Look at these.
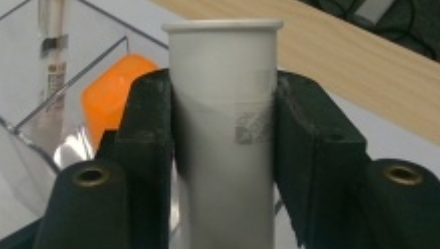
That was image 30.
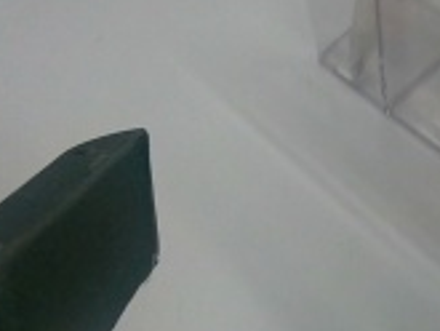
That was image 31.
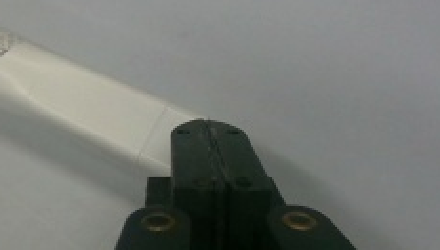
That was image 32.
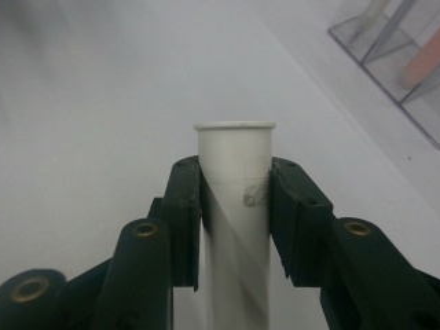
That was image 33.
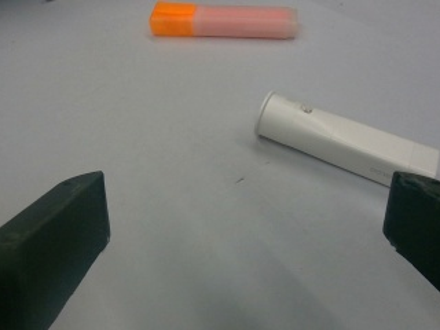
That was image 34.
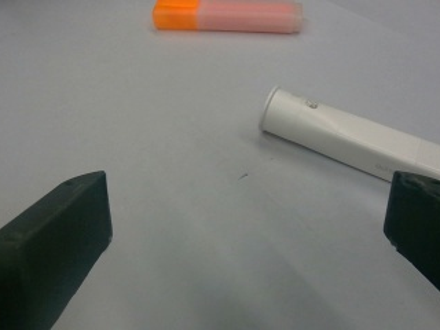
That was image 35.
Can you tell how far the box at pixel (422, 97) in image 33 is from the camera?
Approximately 8.1 inches

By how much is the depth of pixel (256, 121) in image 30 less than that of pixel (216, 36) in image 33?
5.7 inches

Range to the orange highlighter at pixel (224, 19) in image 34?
Approximately 9.0 inches

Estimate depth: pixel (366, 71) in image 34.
Approximately 8.1 inches

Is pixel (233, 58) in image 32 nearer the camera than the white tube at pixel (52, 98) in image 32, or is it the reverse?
The white tube at pixel (52, 98) in image 32

